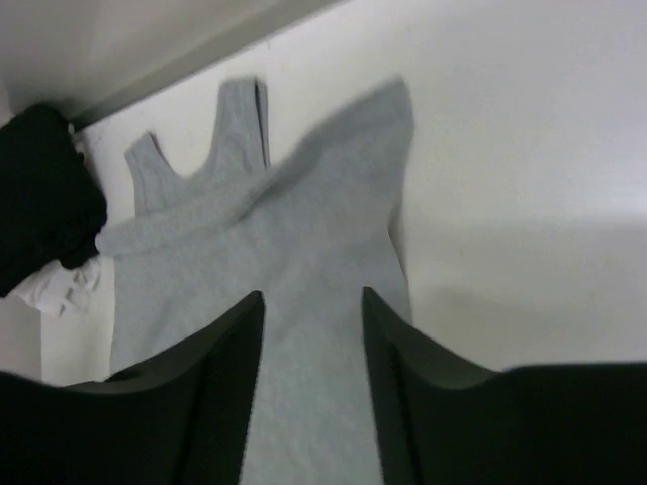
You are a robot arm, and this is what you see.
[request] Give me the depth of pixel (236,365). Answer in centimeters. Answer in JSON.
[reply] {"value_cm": 9.5}
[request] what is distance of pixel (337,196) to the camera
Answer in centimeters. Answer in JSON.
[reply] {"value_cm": 25.8}
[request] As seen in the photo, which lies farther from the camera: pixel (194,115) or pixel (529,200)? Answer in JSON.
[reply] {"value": "pixel (194,115)"}
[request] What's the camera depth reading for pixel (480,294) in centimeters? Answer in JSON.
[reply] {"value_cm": 20.3}
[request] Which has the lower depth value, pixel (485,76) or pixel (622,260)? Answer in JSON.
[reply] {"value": "pixel (622,260)"}
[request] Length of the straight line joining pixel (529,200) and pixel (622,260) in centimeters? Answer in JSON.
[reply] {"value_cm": 4.5}
